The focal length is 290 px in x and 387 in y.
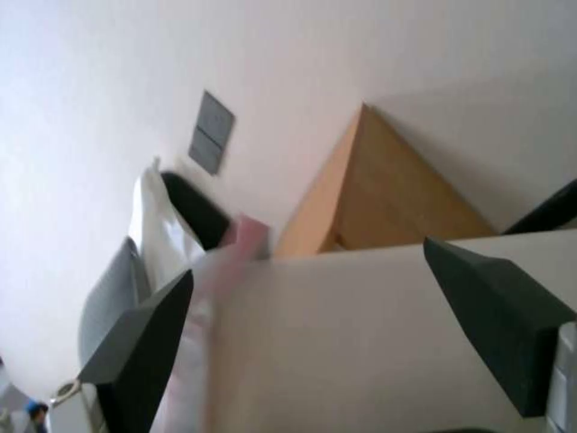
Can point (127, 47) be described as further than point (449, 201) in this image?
Yes

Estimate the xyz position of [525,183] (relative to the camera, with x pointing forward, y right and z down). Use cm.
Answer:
(56.8, 47.0, -5.2)

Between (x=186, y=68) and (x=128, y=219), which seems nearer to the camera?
(x=186, y=68)

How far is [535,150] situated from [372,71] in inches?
12.67

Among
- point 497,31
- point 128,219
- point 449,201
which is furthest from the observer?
point 128,219

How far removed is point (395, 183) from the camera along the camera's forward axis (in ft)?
1.667

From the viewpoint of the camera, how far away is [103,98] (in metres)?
0.850

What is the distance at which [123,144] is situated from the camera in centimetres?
91.3

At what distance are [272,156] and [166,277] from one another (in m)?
0.384

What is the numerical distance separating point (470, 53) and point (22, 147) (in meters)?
1.473

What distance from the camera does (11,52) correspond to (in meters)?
0.889

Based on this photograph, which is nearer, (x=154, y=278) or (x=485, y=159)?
(x=485, y=159)

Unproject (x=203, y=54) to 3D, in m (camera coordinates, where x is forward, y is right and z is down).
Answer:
(0.680, -0.200, -0.289)

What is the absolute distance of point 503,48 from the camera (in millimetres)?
483

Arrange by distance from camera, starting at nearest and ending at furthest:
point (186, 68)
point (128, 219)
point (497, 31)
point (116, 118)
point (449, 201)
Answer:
point (497, 31) < point (449, 201) < point (186, 68) < point (116, 118) < point (128, 219)

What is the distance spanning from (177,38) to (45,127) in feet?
2.202

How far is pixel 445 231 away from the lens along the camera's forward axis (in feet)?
1.706

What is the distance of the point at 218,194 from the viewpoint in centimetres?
87.4

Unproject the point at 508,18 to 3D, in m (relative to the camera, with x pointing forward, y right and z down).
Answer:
(0.463, 0.357, -0.243)

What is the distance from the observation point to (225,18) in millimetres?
624

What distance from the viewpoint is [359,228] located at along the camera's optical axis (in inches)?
15.70

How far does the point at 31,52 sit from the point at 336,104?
3.038 ft

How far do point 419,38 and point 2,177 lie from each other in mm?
1650
